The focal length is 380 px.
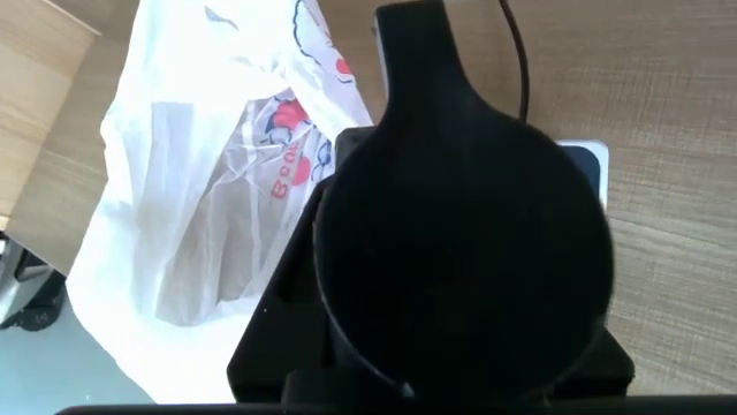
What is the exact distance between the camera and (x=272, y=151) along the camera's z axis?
1.145 feet

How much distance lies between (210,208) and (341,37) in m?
0.201

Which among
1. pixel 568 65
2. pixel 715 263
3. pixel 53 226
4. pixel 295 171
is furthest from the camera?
pixel 53 226

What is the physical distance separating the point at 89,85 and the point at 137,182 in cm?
32.7

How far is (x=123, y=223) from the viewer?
34.0 centimetres

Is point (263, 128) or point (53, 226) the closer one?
point (263, 128)

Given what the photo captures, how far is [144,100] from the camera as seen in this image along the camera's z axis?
12.73 inches

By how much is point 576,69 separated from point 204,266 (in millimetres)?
334

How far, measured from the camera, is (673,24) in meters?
0.225

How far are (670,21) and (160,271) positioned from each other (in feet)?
1.423

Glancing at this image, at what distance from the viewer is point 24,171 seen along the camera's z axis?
55.6 centimetres

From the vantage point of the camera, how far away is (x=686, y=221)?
0.639ft

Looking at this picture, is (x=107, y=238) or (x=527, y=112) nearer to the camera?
(x=527, y=112)

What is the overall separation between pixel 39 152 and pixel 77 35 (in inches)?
7.38

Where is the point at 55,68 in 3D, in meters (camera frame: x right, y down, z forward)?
(-0.459, -0.204, 0.556)

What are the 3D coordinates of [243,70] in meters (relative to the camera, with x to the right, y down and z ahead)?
(-0.106, -0.118, 0.329)

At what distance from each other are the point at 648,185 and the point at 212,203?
1.106 feet

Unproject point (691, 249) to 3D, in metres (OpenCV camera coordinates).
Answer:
(0.169, 0.023, 0.191)

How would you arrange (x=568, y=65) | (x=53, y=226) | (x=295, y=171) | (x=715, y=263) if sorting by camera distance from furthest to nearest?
(x=53, y=226), (x=295, y=171), (x=568, y=65), (x=715, y=263)

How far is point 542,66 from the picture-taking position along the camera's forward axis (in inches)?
9.96

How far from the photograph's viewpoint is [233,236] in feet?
1.113

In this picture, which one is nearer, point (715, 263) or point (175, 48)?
point (715, 263)

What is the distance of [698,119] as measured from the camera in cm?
20.5
